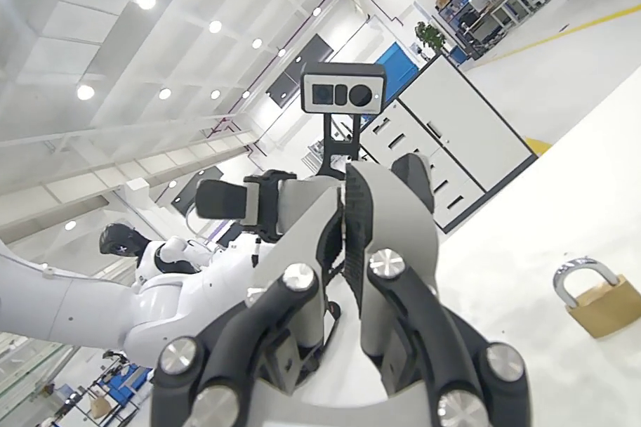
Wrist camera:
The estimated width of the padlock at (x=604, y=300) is 4.3 cm.
